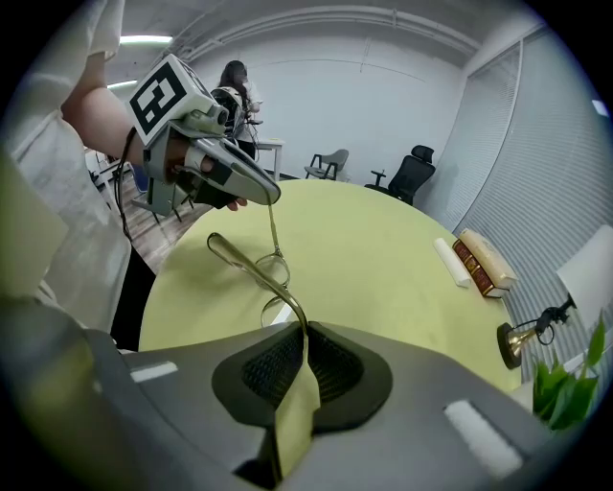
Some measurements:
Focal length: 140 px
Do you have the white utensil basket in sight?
no
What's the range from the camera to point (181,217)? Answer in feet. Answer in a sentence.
Point (181,217) sits 4.6 feet from the camera.
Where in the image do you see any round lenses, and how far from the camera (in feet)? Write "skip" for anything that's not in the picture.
(272,267), 0.7 feet
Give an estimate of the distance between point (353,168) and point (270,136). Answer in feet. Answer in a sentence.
The distance separating point (353,168) and point (270,136) is roughly 5.5 feet.
